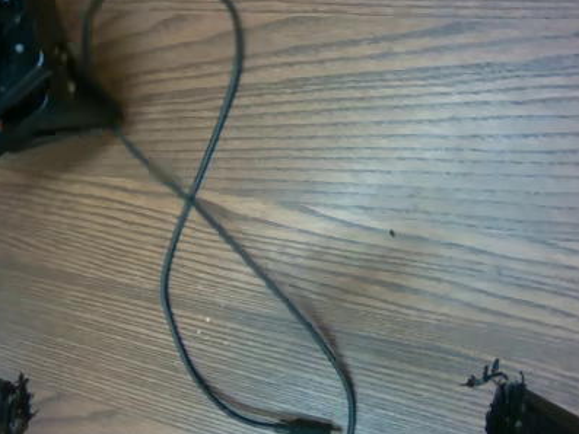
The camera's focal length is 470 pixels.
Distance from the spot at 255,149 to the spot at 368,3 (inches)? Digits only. 4.4
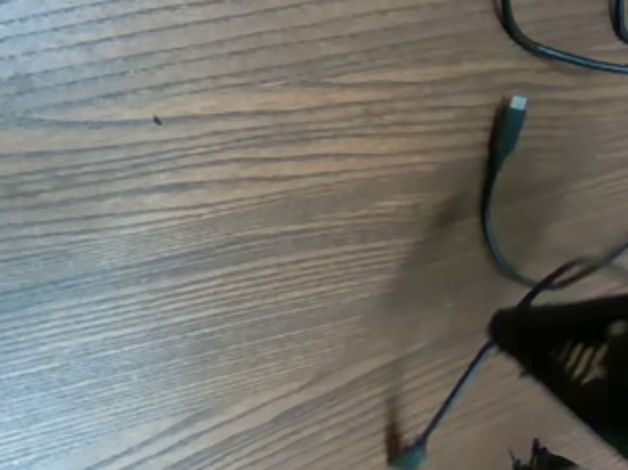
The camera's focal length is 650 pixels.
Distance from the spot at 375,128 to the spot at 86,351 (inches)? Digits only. 7.1
